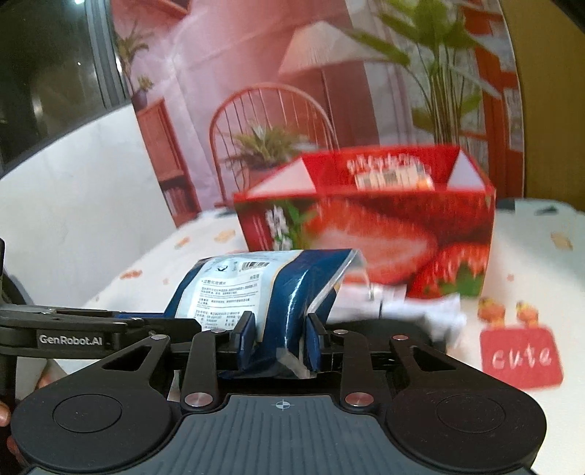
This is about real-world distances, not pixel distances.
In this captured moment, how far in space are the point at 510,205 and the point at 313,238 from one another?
1.483ft

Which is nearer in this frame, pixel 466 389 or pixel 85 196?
pixel 466 389

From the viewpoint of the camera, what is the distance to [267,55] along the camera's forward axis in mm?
588

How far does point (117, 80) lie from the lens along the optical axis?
3.365 feet

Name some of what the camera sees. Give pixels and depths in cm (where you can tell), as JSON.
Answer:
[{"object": "table", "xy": [530, 255]}, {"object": "packet", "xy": [271, 289], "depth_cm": 15.2}, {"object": "open red strawberry box", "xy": [366, 237], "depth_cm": 28.7}]

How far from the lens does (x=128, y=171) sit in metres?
1.091

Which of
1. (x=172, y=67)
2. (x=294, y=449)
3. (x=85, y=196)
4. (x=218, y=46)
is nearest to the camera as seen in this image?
(x=294, y=449)

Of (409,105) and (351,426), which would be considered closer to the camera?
(351,426)

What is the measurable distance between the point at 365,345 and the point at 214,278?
121 mm

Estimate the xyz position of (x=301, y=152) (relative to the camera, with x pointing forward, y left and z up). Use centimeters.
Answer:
(72.4, -5.4, 28.7)

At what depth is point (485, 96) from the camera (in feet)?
1.361

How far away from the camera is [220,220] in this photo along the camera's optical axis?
0.689 m

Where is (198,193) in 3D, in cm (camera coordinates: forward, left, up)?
(96.7, 30.6, 23.2)

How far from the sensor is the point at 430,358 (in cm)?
7.3

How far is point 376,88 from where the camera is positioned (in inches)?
21.18

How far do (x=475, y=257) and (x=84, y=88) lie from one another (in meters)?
1.680

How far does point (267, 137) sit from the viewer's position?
2.420ft

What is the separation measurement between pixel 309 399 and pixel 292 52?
0.750 m
